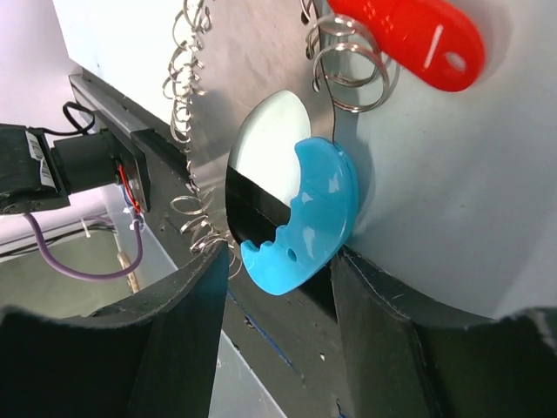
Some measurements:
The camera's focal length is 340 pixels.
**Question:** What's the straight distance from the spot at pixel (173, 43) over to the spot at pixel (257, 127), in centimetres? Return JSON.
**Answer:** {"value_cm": 10.0}

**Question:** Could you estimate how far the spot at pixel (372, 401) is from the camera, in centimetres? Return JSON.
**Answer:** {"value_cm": 8.4}

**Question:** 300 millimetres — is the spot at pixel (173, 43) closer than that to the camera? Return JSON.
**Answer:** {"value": true}

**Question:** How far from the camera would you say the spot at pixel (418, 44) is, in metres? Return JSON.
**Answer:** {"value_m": 0.080}

